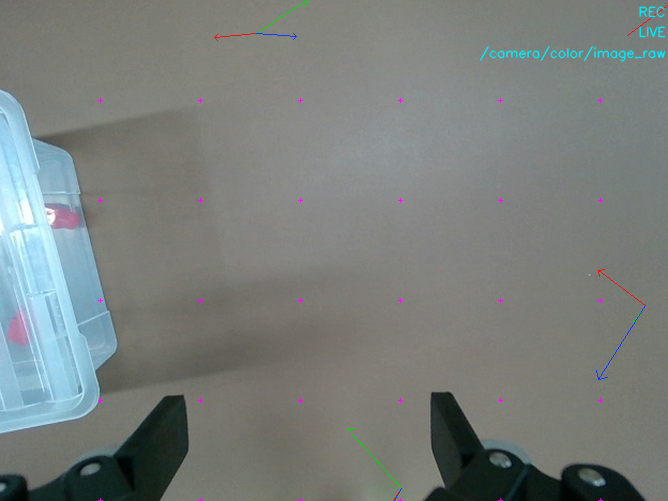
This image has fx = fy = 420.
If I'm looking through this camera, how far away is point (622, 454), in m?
0.691 metres or so.
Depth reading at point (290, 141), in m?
0.638 metres, roughly.
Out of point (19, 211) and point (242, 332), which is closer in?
The nearer one is point (19, 211).
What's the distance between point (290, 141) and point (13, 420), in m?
approx 0.514 metres
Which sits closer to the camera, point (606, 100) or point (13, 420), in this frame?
Going with point (13, 420).
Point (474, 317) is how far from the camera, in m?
About 0.667 metres from the camera.
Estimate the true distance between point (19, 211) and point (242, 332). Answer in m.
Roughly 0.341 metres.
